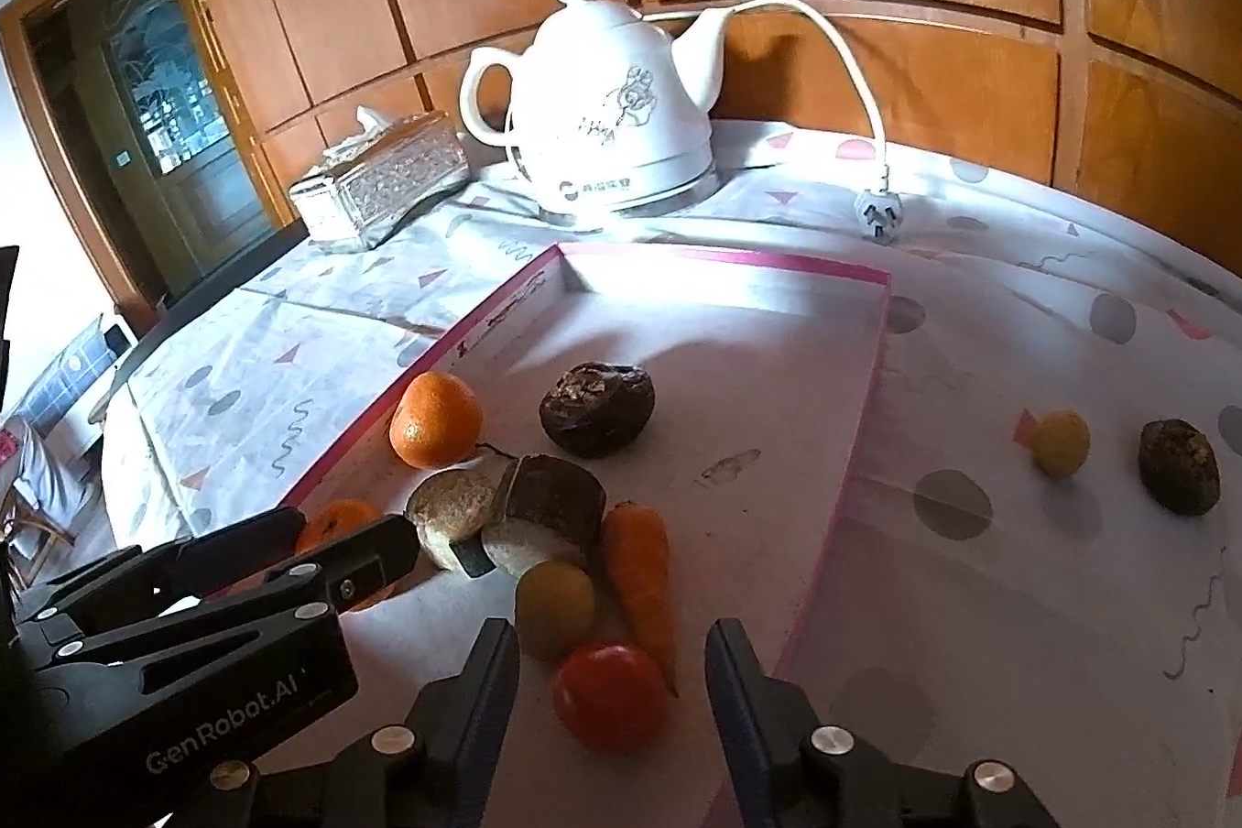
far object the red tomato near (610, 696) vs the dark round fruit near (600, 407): the dark round fruit
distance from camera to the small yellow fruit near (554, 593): 15.6 cm
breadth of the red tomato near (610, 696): 2.9 cm
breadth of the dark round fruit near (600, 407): 4.3 cm
